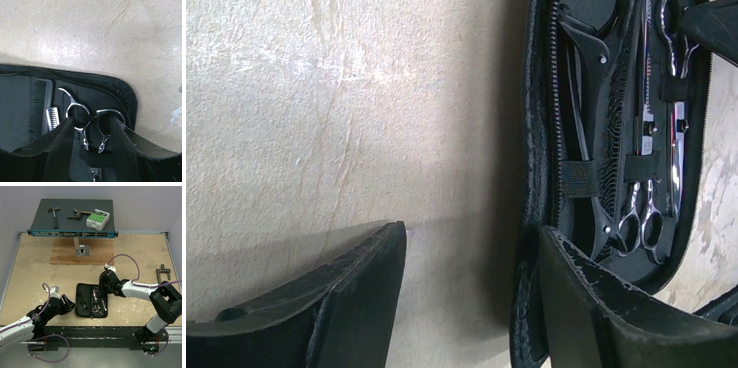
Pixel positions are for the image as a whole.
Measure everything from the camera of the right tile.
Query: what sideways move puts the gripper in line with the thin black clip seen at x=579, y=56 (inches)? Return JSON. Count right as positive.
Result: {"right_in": 1.8}
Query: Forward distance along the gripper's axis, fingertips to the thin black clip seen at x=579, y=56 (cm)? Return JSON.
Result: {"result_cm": 7.3}
